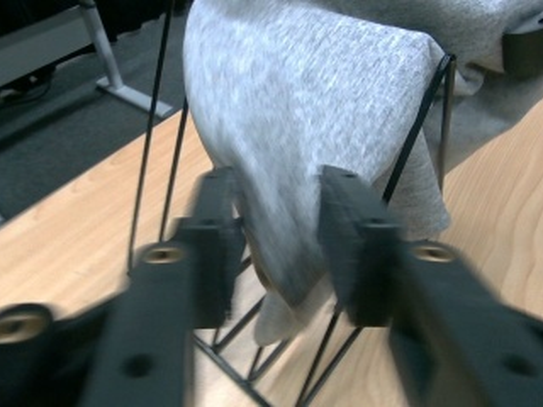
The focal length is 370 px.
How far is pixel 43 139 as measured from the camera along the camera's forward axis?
1.40 m

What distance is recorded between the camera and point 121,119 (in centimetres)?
148.7

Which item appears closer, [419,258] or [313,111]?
[419,258]

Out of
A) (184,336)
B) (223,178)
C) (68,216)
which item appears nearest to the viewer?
(184,336)

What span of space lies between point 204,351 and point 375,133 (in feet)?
0.61

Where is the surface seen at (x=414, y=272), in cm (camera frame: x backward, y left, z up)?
(-6.8, -2.6, -1.2)

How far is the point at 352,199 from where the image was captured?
3.61 inches

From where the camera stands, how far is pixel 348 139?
0.400ft

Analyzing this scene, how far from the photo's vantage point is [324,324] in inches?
10.00

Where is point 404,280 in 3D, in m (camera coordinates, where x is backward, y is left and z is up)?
(-0.070, -0.025, -0.014)

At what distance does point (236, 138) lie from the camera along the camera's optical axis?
143 millimetres

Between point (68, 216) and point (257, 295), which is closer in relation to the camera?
point (257, 295)

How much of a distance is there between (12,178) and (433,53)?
1484mm

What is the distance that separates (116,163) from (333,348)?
272 mm

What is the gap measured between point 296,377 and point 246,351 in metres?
0.04

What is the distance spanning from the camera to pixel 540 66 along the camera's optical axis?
6.05 inches

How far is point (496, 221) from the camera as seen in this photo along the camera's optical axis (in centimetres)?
31.3

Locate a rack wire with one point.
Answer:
[409,144]
